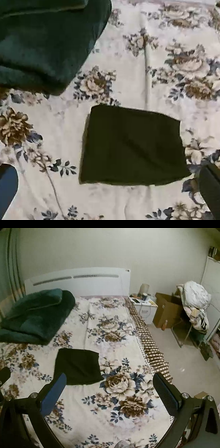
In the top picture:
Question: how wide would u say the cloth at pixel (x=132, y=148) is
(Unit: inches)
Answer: 12.8 inches

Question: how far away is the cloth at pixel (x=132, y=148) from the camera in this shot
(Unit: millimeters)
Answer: 674 millimeters

